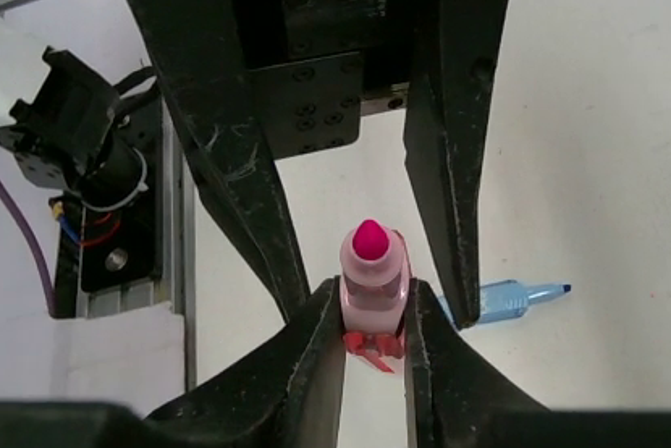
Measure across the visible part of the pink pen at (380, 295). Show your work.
True size ≈ 1.4 cm
Edge pixels: (340, 295), (406, 295)
Apparent size = 406 − 340 = 66 px
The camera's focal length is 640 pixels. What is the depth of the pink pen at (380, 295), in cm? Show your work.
Depth = focal length × true size ÷ apparent size = 640 × 1.4 ÷ 66 = 13.6 cm
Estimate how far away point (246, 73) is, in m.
0.16
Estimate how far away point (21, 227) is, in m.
0.56
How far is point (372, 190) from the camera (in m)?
0.52
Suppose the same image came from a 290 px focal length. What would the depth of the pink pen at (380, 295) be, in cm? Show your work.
Depth = focal length × true size ÷ apparent size = 290 × 1.4 ÷ 66 = 6.2 cm
